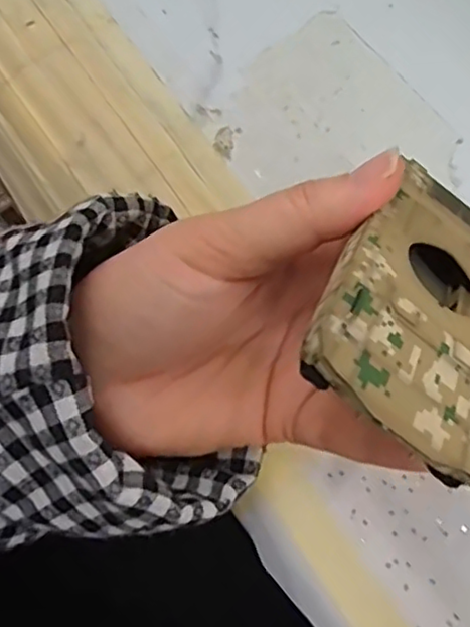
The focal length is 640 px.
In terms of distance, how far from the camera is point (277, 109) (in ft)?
0.880

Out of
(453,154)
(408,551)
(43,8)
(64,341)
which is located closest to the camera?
(64,341)

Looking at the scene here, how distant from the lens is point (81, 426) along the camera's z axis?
17.4cm

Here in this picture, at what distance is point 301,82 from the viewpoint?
0.881 feet

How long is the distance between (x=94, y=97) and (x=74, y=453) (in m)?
0.157

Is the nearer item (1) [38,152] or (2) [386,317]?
(2) [386,317]

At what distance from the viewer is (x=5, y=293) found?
190mm

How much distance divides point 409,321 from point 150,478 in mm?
85

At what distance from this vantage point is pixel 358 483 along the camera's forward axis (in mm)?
235

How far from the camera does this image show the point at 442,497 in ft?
0.757

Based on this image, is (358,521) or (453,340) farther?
(358,521)

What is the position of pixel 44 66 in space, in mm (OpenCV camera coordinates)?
(-81, -106, 274)

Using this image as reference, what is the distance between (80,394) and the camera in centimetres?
17.5

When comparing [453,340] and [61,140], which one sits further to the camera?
[61,140]

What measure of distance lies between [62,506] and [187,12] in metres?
0.208

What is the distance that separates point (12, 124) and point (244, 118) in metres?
0.098

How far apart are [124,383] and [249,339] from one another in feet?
0.128

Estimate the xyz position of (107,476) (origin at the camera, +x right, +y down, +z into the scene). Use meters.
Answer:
(-0.031, 0.039, 0.178)

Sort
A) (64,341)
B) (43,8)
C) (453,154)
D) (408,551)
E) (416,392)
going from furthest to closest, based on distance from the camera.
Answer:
(43,8)
(453,154)
(408,551)
(64,341)
(416,392)

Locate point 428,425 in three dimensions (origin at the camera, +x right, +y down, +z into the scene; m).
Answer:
(0.040, 0.022, 0.131)

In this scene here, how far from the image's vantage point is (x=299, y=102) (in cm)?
26.7

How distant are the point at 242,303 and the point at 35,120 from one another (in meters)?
0.145

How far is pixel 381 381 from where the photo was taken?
0.431 feet
